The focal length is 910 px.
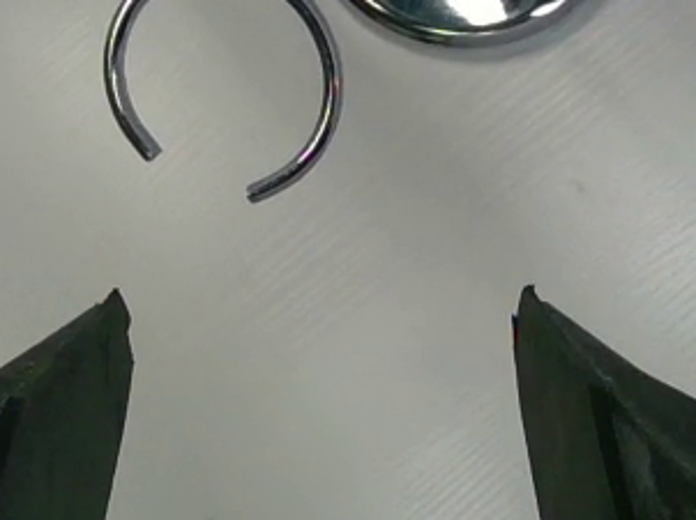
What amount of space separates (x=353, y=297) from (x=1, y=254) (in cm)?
17.5

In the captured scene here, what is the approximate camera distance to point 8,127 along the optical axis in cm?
43.0

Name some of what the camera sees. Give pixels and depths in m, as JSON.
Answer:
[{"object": "empty hook", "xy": [227, 70], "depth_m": 0.405}]

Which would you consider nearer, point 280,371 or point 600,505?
point 600,505

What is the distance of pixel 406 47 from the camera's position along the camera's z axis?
0.388 meters

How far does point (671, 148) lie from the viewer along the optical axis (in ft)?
1.223

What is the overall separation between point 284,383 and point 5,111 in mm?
185

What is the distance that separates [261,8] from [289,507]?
9.06 inches

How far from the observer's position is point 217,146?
41.1 centimetres

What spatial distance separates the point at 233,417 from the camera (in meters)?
0.429

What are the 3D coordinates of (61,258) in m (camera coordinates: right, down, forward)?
(-0.137, -0.001, 0.434)

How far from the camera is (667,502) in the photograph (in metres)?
0.077

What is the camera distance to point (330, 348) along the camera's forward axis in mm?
415

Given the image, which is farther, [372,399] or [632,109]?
[372,399]

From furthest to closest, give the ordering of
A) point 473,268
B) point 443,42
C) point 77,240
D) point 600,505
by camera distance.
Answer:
point 77,240, point 473,268, point 443,42, point 600,505

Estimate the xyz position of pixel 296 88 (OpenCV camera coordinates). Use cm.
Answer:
(-2.3, -7.7, 40.1)

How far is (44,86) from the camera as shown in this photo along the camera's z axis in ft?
1.389

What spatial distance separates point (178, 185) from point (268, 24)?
0.278 feet
